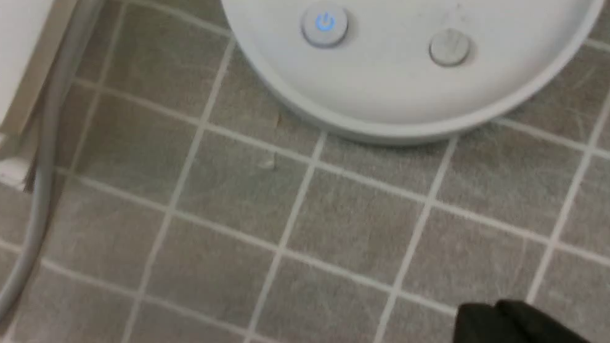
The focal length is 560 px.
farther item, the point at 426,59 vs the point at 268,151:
point at 268,151
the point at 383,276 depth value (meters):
0.23
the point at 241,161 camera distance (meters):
0.23
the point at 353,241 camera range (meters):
0.23
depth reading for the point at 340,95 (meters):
0.20
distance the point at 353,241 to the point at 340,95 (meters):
0.06
